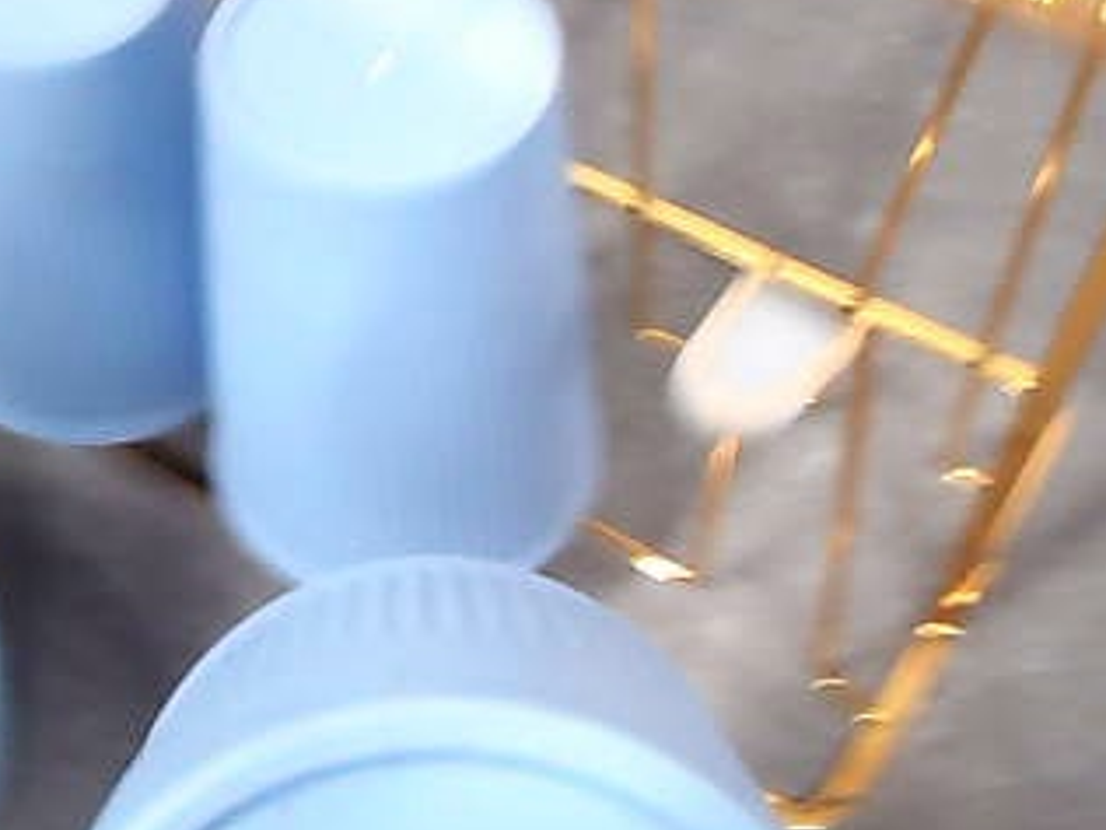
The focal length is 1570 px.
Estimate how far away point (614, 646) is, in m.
0.112
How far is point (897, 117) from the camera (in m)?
0.411
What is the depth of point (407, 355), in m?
0.264
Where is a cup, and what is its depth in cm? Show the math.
Pixel: (393, 260)
Opposite edges: (209, 261), (579, 238)
Size in the image = √((579 - 209)² + (261 - 238)²) = 371 px
Physical size ≈ 6.3 cm
Distance from the camera = focal length × physical size / size in the image = 1570 × 6.3 / 371 = 26.7 cm
